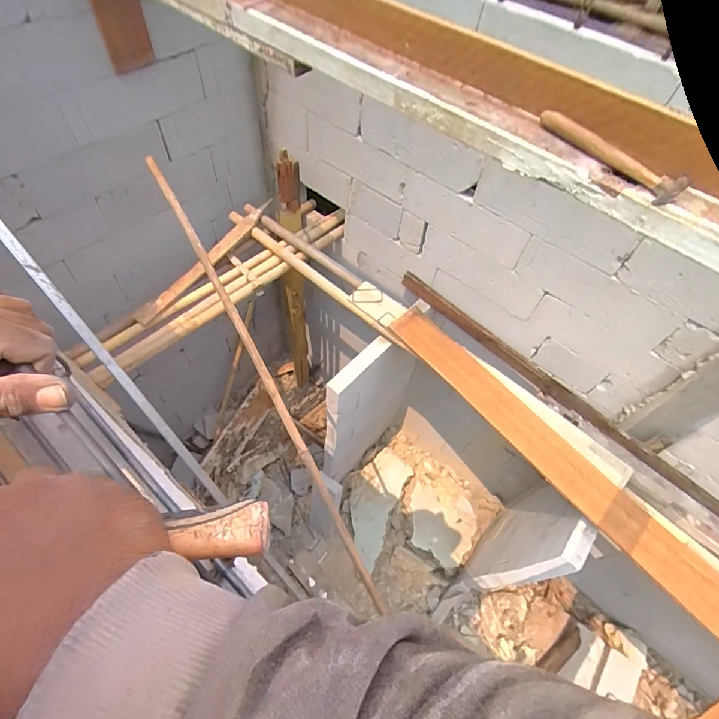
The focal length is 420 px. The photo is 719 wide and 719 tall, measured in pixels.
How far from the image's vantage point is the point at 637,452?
1.761m

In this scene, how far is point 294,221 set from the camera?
7.987 ft

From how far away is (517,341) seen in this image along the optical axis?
207.4 centimetres

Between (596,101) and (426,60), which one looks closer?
(596,101)

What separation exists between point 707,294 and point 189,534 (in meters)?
1.712

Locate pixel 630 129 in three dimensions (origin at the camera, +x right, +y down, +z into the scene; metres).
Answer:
(0.527, -0.447, 0.811)

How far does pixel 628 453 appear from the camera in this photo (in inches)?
69.12

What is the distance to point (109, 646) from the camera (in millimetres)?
136

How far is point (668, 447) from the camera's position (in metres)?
1.794

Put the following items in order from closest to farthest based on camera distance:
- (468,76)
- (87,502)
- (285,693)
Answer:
(285,693) < (87,502) < (468,76)

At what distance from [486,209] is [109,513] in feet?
6.036

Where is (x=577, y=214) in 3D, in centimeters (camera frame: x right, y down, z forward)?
(79.5, -52.7, 151.8)

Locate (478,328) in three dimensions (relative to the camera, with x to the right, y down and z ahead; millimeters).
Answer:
(594, -154, 2082)

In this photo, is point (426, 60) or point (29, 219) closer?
point (426, 60)

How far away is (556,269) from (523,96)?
3.120ft

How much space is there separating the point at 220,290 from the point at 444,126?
0.728m

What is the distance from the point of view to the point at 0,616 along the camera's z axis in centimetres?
14.4

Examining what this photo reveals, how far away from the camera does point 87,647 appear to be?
13.4 cm

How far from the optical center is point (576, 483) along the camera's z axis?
5.295 ft

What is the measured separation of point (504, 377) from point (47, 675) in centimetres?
212.6

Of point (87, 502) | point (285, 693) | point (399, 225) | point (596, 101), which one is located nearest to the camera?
point (285, 693)

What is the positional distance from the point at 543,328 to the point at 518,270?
0.976 ft

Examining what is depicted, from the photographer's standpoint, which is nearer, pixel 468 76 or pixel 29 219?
pixel 468 76
